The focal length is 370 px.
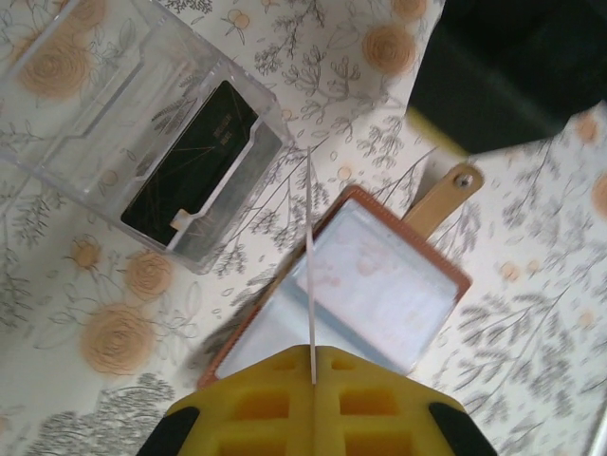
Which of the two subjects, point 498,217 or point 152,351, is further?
point 498,217

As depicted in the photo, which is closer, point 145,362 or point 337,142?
point 145,362

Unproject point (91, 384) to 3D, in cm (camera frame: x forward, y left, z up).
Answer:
(21.3, 12.5, -9.0)

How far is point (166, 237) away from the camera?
199 millimetres

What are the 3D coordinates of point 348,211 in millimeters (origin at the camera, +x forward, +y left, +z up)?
(237, -27, 11)

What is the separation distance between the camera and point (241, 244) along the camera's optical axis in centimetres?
23.2

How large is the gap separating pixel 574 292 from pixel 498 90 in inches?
8.13

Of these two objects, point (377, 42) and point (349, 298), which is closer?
point (349, 298)

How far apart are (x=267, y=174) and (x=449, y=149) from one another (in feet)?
0.385

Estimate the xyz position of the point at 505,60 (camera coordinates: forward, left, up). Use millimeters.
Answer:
(126, -68, 58)

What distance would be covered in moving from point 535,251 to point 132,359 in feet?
0.909

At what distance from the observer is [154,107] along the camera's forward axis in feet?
0.764

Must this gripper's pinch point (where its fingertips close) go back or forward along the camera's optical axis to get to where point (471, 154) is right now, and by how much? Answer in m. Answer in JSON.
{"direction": "forward", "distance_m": 0.062}

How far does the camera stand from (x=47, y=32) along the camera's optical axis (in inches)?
8.98

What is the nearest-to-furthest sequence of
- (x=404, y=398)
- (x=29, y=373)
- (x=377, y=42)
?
(x=404, y=398) < (x=29, y=373) < (x=377, y=42)

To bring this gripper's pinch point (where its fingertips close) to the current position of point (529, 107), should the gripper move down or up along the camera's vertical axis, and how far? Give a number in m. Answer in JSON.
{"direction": "up", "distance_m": 0.077}

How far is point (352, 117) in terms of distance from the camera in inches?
9.91

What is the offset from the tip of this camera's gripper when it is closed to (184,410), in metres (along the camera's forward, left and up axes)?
(-0.031, 0.023, 0.003)

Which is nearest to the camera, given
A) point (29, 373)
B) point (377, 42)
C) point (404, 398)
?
point (404, 398)

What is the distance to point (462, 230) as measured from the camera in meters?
0.255

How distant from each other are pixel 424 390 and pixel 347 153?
19.8 cm

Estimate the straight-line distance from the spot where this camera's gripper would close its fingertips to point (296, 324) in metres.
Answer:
0.129

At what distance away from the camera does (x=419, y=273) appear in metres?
0.239

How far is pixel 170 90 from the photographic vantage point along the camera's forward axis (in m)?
0.235

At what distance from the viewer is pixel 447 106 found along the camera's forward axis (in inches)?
5.68

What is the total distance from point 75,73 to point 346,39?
0.178 meters

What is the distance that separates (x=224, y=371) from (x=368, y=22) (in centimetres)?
25.1
